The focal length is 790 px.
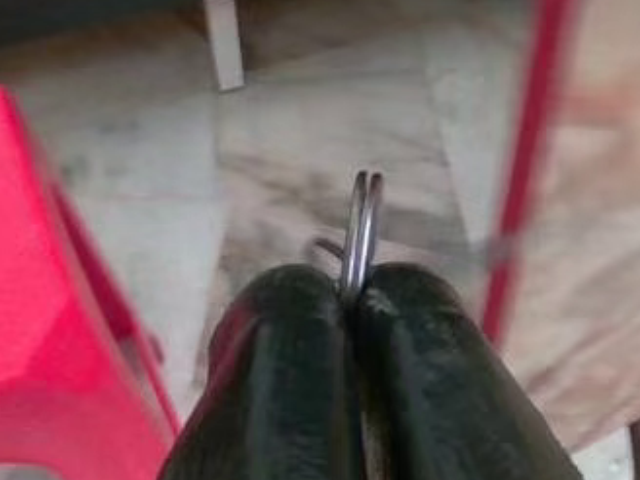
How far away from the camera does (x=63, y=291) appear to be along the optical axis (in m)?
0.43

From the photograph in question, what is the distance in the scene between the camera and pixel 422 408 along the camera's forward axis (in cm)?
6.6

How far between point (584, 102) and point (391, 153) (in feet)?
2.97

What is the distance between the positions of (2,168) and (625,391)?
431 millimetres

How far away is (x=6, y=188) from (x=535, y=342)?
337 millimetres

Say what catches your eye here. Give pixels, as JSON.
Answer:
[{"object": "metal key ring", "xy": [361, 227]}]

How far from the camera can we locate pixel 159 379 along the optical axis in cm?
89.1

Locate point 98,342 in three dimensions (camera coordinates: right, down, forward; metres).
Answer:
(-0.126, 0.058, 0.442)

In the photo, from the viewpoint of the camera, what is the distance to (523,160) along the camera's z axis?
29.4cm

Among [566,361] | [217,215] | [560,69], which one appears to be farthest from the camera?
[217,215]

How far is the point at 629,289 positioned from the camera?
0.41 meters

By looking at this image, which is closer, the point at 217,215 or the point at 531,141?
the point at 531,141

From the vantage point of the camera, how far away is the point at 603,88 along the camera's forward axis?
277mm

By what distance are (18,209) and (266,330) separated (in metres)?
0.46

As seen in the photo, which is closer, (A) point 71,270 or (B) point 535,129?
(B) point 535,129

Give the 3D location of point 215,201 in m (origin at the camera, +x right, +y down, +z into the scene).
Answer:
(-0.147, -0.052, 1.108)

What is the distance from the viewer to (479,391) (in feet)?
0.22

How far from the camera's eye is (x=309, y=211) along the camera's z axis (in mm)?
1097
